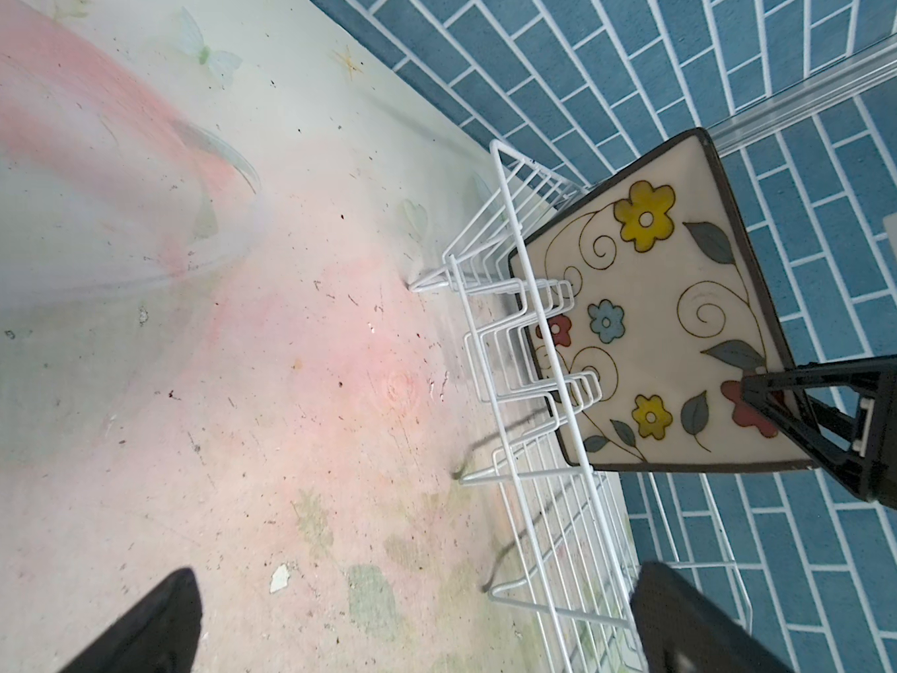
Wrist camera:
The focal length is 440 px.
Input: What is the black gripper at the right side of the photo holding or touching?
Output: A square plate with painted flowers
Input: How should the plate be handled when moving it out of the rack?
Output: Grip it firmly by the edge and lift it straight out of the slots slowly, so that it doesn't knock against the wires or slip.
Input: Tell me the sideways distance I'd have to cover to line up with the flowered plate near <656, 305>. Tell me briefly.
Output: Best guess: 19.4 centimeters right.
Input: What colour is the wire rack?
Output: The wire rack is white.
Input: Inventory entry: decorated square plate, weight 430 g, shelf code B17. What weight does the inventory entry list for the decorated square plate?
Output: The entry lists a weight of 430 g.
